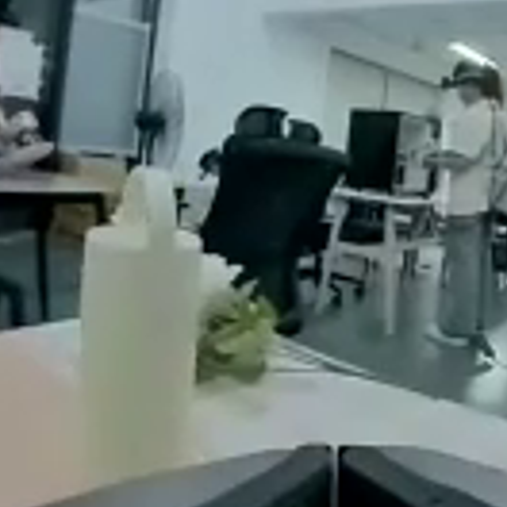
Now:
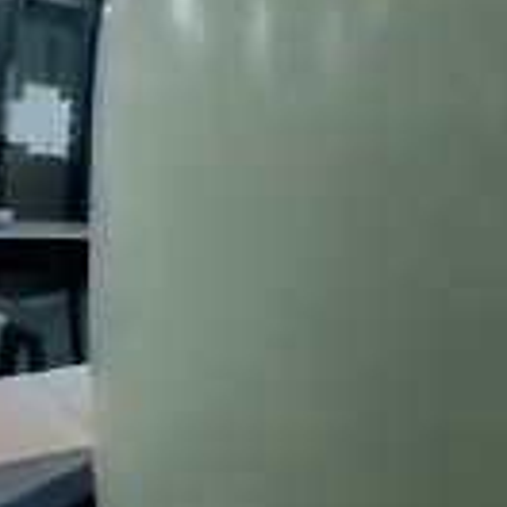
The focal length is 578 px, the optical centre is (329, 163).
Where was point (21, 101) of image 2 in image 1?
out of view
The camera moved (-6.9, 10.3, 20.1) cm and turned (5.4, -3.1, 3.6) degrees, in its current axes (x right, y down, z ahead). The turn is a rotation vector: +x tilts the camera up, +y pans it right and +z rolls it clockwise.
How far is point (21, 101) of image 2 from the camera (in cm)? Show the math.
Same point in image 1: out of view, so can't triangulate
Depth: about 413.6 cm
